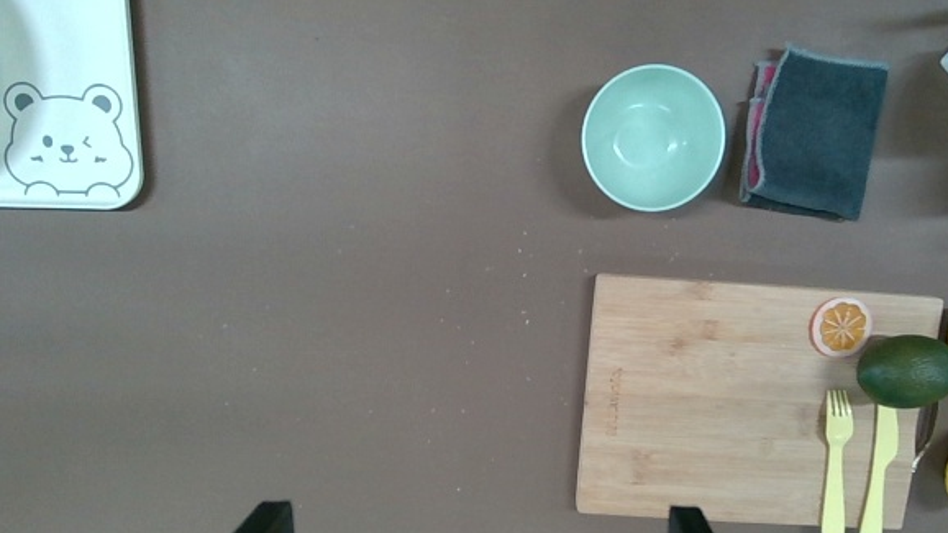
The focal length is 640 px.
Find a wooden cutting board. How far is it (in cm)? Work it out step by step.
Position in the image: (709, 381)
Endpoints: (751, 521), (767, 286)
Size in pixels = √((767 - 751)² + (521 - 286)²) = 236 px
Real size ≈ 23.6 cm
Distance from the camera = focal length · real size / size in pixels = 640 · 23.6 / 236 = 64.0 cm
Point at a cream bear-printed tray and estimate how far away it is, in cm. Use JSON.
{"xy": [71, 148], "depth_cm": 57.2}
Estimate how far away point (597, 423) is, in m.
0.61
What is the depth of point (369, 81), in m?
0.57
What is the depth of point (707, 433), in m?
0.61
